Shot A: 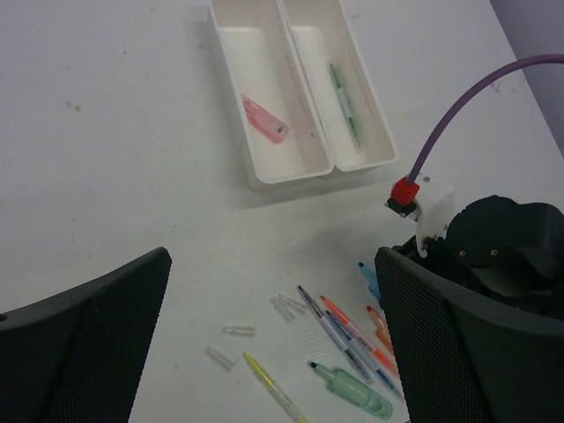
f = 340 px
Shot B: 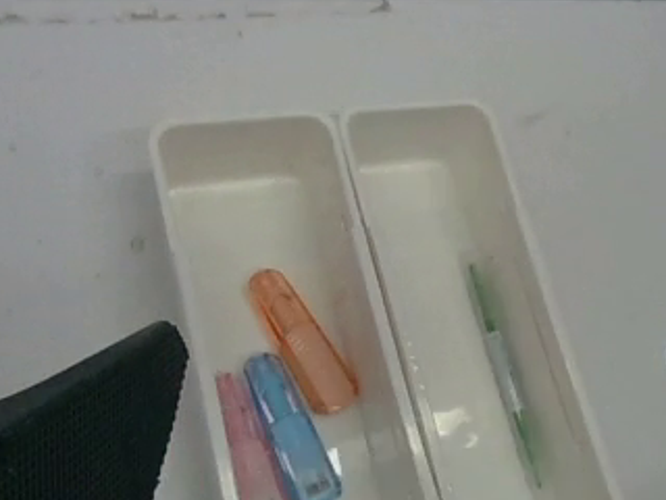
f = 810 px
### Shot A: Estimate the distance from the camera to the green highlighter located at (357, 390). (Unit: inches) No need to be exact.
16 in

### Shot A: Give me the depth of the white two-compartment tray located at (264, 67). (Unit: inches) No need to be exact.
19 in

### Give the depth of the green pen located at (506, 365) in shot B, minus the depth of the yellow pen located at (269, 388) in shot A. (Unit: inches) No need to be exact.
4 in

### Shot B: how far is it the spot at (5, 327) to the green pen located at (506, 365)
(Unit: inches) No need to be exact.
10 in

